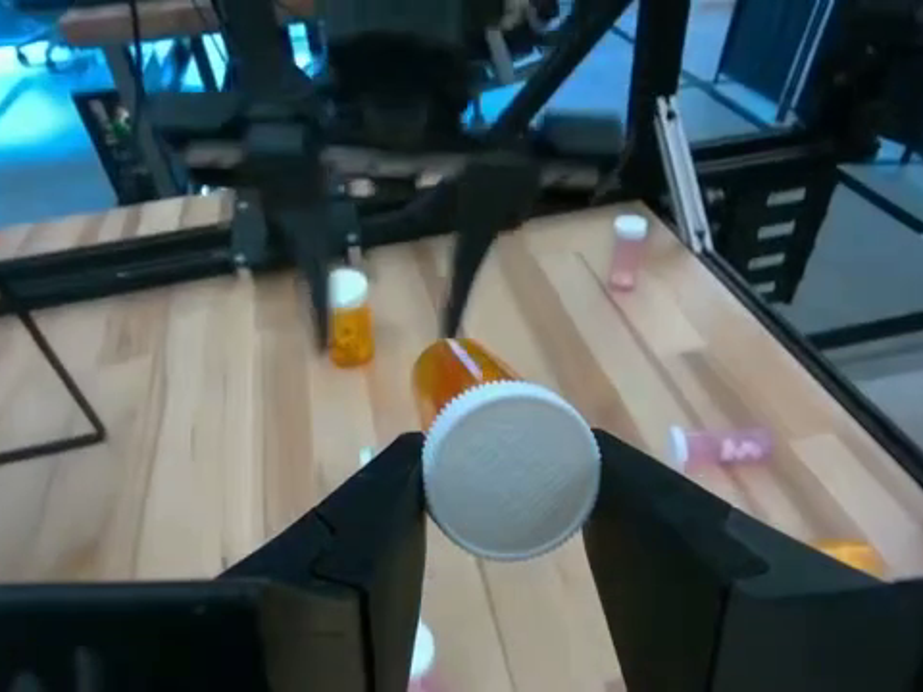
If the pink bottle seen at (631, 223) were shoved to the right across the picture, would it head toward the middle or the edge?
The edge
Pulling the pink bottle seen at (631, 223) to centre it in the picture: is the trailing edge its right or left side?
Right
Judging sizes from this photo as if everything were the same distance away, would you overestimate or underestimate the size of the pink bottle seen at (631, 223) relative to the white cap seen at (510, 448)?
Underestimate
